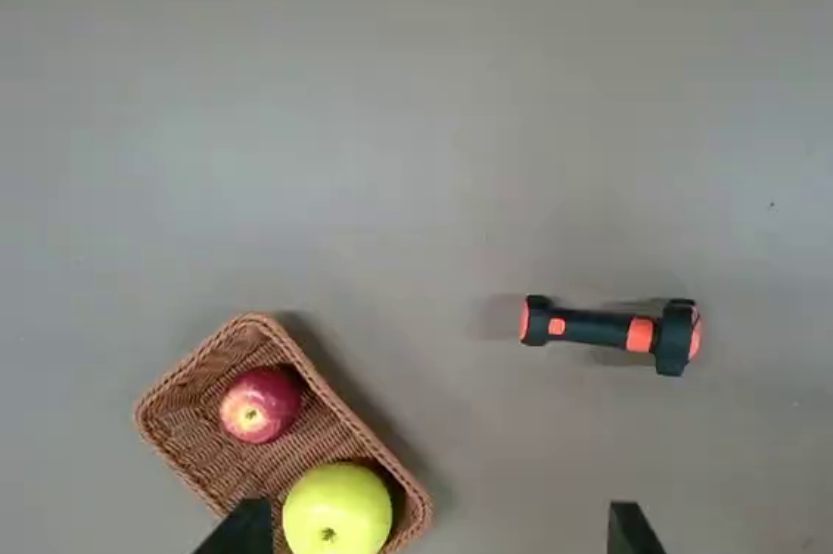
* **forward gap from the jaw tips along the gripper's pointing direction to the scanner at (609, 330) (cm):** 40.1
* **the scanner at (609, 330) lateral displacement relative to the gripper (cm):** right: 13.2
